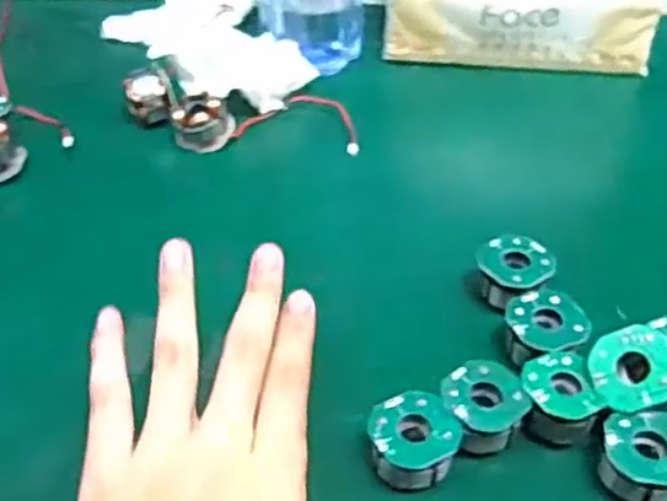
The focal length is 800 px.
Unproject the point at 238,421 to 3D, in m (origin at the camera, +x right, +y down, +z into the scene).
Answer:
(-0.032, 0.059, 0.274)

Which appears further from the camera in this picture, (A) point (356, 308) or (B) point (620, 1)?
(A) point (356, 308)

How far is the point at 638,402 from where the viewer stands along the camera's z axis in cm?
28.4

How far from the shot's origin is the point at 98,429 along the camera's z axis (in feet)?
0.89

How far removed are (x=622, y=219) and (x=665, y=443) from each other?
0.26 m

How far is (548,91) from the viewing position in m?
0.54

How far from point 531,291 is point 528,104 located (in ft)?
0.80

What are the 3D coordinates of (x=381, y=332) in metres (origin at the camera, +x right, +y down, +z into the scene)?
(0.034, 0.058, 0.560)

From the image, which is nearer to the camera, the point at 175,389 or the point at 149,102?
the point at 175,389

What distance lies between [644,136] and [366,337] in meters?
0.22

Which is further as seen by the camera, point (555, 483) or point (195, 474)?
point (555, 483)

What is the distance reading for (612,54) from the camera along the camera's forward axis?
490 mm

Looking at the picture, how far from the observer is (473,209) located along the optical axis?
0.56 meters

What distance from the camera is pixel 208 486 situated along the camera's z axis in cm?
25.5

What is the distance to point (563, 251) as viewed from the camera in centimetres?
53.4

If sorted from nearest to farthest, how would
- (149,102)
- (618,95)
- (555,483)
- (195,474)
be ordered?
(195,474) → (555,483) → (149,102) → (618,95)

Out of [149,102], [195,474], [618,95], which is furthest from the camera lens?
[618,95]

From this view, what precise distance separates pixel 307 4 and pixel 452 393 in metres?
0.27

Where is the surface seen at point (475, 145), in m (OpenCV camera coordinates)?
(0.099, -0.072, 0.556)

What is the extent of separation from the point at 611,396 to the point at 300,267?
30.0 centimetres

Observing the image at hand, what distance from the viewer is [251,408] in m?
0.28

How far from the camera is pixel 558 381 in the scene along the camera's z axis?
1.000 ft

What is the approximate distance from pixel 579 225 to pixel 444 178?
97mm
